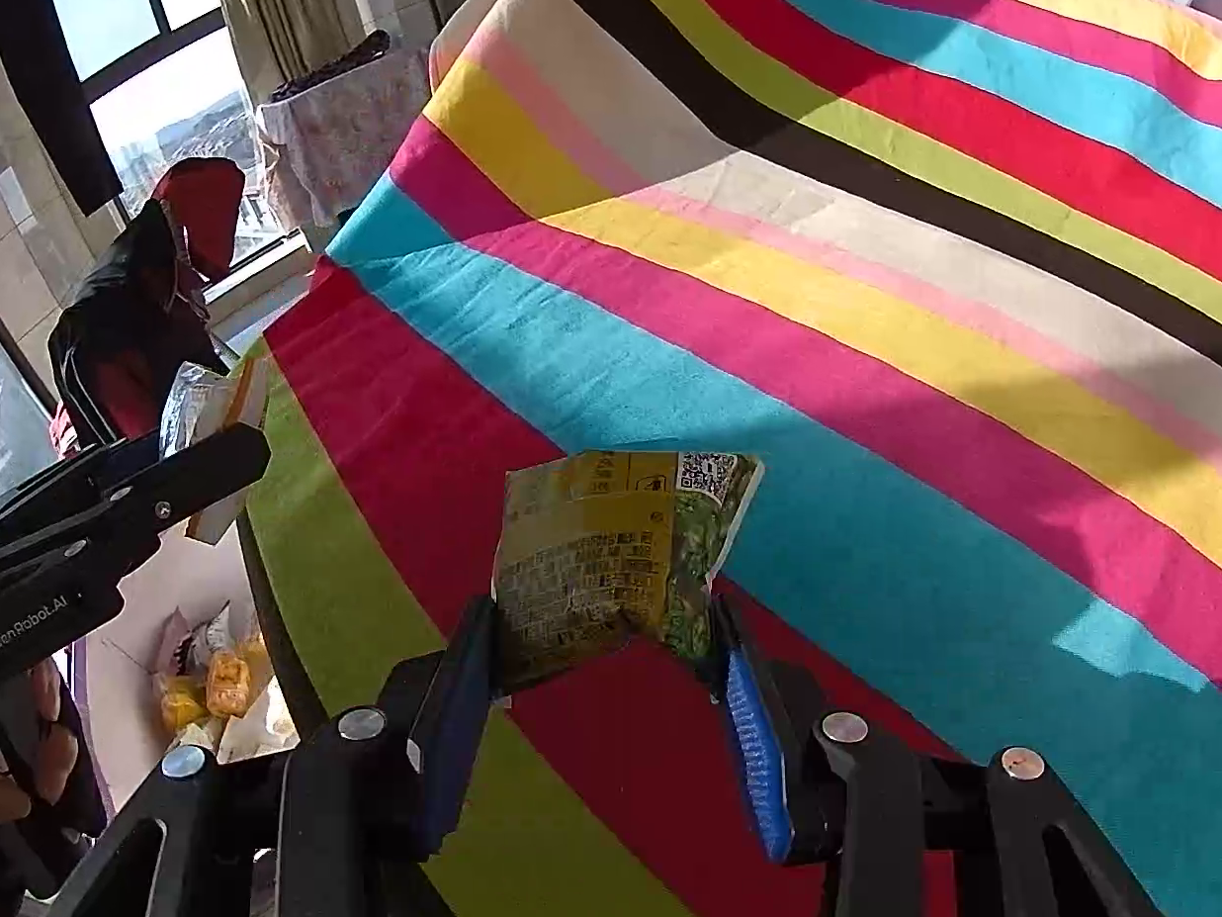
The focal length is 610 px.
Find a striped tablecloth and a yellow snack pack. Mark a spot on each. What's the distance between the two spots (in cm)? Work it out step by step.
Striped tablecloth: pixel (946, 357), depth ≈ 20.6 cm
Yellow snack pack: pixel (615, 555), depth ≈ 10.5 cm
Gap in the image plane ≈ 14.2 cm
Depth gap = 20.6 − 10.5 = 10.1 cm
Total distance = √(gap in the image plane² + depth gap²) = √(14.2² + 10.1²) = 17.4 cm
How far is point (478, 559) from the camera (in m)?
0.185
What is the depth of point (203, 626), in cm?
45.8
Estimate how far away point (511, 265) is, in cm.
31.8
